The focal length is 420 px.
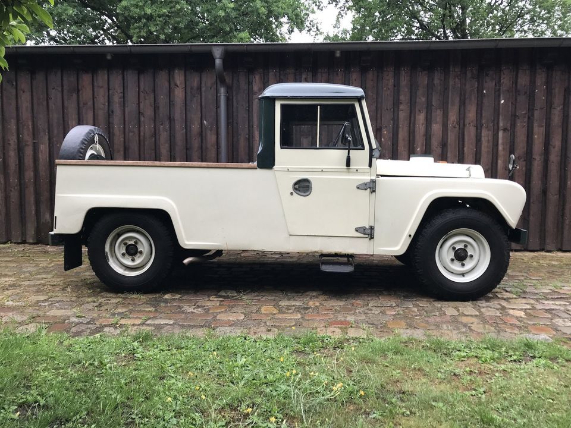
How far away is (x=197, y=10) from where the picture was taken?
58.7 ft

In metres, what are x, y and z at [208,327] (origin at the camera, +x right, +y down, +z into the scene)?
(-0.66, 0.98, 3.63)

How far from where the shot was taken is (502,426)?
2.16 m

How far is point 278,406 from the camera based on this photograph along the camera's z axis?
2359 mm

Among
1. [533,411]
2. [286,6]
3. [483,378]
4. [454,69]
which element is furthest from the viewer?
[286,6]

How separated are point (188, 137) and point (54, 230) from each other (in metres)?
3.38

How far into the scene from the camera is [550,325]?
3.72 meters

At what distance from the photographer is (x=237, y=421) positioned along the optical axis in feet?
7.36

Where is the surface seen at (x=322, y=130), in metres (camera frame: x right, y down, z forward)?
(0.40, -0.89, 4.52)

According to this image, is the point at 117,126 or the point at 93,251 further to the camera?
the point at 117,126

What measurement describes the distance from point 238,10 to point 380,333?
17690 mm

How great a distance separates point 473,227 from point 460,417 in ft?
8.51

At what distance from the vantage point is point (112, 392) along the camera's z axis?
2438 millimetres

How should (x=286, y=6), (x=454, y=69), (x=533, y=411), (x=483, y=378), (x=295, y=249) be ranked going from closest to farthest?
(x=533, y=411) → (x=483, y=378) → (x=295, y=249) → (x=454, y=69) → (x=286, y=6)

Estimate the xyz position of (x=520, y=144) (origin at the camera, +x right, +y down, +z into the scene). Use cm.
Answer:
(399, -119, 720)

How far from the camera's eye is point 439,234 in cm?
442

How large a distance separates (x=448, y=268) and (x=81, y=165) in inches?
162

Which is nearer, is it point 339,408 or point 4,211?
point 339,408

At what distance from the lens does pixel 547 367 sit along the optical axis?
2834 mm

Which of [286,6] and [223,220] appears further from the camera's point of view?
[286,6]

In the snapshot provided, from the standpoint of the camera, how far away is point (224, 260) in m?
6.77

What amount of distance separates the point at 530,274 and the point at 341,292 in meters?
2.75

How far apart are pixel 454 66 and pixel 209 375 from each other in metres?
6.64
